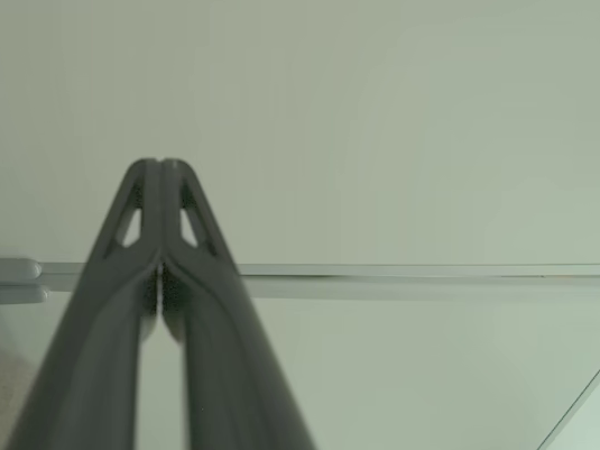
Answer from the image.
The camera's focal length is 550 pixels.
Pixel 8,219 and pixel 193,38: which is further from the camera?
=> Pixel 8,219.
What is the distance between the camera and pixel 388,129? Round it.
=> ~68 cm.
Tell me how far it is between pixel 434,11 and pixel 543,254. Round it.
=> ~39 cm.
Guess how far pixel 434,11 is from the lens. Round it.
=> ~60 cm.
Would you say pixel 543,254 is behind pixel 326,90, depth-wise, from the camera's view?
=> Yes.
From the viewpoint of this shot, is pixel 92,183 under 51 cm away?
=> No.
